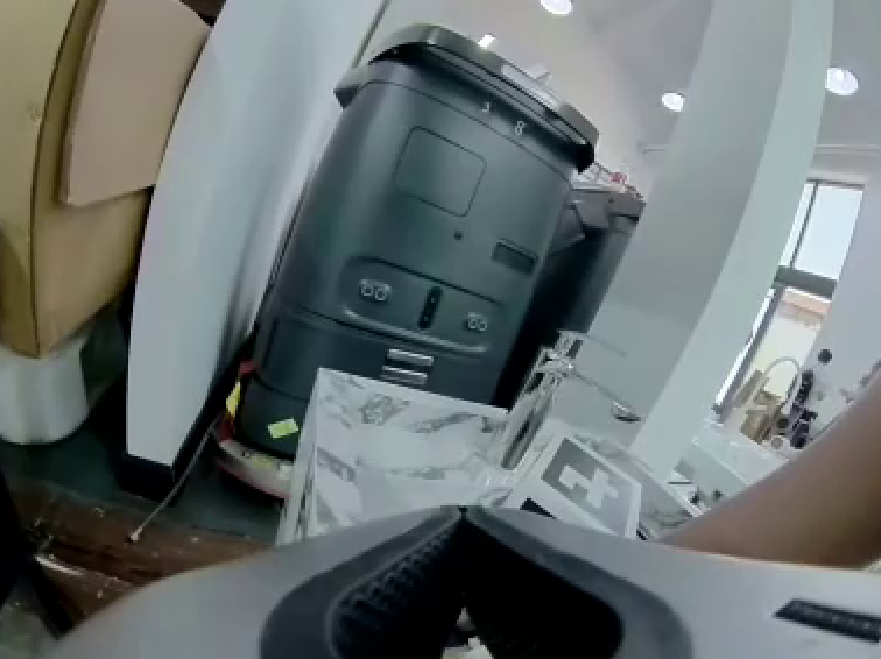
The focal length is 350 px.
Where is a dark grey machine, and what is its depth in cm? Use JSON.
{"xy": [441, 187], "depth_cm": 61.8}
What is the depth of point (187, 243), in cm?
45.1
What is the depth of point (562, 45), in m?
2.91
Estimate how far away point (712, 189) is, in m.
0.55
